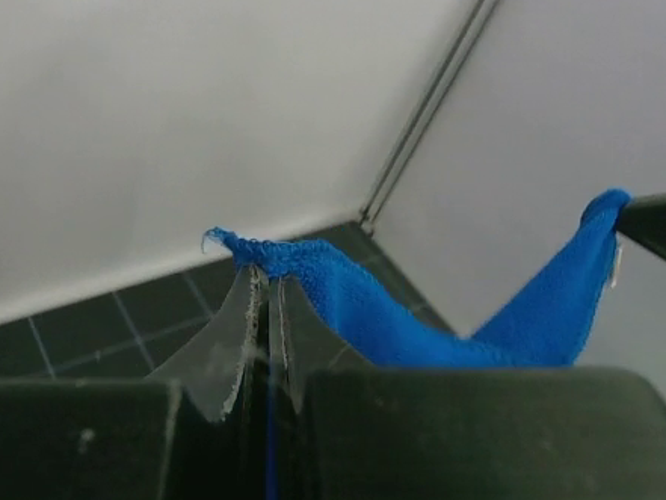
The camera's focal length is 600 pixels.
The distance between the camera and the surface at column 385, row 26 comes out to thirty inches.
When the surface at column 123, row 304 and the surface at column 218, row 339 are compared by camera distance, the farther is the surface at column 123, row 304.
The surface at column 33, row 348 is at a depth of twenty-six inches.
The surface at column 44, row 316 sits twenty-eight inches from the camera.
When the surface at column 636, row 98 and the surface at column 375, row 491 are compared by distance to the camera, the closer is the surface at column 375, row 491.
